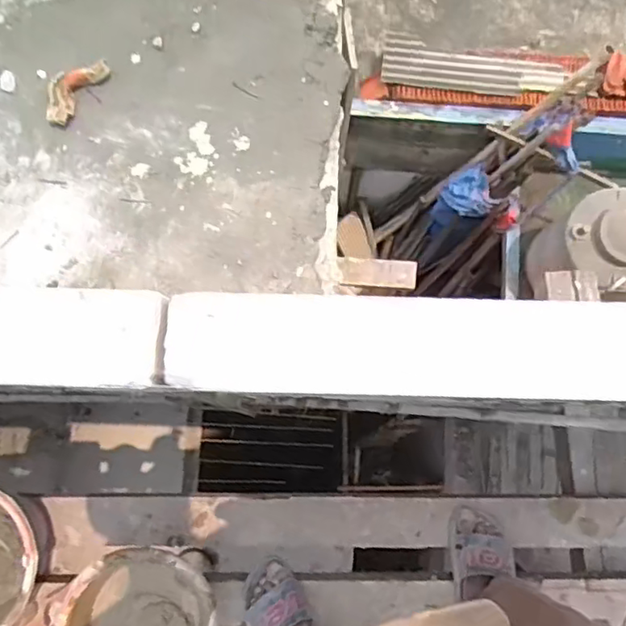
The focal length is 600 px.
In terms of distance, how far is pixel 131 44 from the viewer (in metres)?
1.42

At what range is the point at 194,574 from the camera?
3.299ft

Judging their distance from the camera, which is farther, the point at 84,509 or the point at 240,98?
the point at 240,98

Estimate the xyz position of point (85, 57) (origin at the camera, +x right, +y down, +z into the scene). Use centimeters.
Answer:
(-54.1, -60.8, 143.8)

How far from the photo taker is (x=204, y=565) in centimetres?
120.4

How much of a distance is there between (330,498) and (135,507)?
0.40 m

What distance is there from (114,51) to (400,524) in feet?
4.05

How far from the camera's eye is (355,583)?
116.5 centimetres

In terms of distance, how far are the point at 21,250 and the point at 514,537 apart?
3.952 ft

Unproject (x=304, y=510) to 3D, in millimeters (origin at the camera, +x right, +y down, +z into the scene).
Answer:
(-17, 390, 1193)

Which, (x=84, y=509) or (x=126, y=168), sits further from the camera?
(x=126, y=168)

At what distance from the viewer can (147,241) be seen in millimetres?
1333

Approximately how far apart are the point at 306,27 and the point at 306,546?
113.4 cm

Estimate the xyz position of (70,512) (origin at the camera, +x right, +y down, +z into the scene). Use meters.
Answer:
(-0.477, 0.393, 1.188)

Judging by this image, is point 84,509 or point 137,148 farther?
point 137,148

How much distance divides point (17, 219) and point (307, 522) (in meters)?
0.92

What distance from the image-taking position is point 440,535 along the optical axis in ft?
4.02

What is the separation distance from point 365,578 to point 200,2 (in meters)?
1.32

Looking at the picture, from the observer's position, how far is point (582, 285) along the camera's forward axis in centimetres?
133.6

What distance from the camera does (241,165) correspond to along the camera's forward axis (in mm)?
1360

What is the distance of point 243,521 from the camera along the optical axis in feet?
3.94
